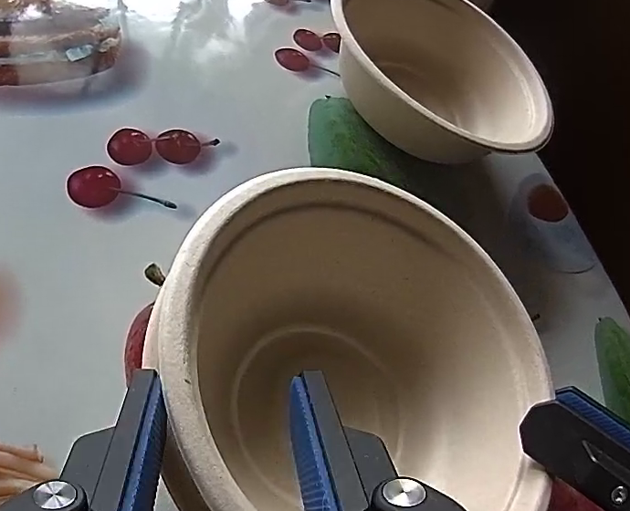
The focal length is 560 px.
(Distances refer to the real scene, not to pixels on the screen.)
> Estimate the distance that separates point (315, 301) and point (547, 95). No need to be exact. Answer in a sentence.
The actual distance between point (315, 301) and point (547, 95) is close to 20 centimeters.
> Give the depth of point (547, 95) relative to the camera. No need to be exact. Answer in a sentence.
In camera coordinates, point (547, 95) has a depth of 29 centimeters.
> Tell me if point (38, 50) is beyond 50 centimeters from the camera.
no
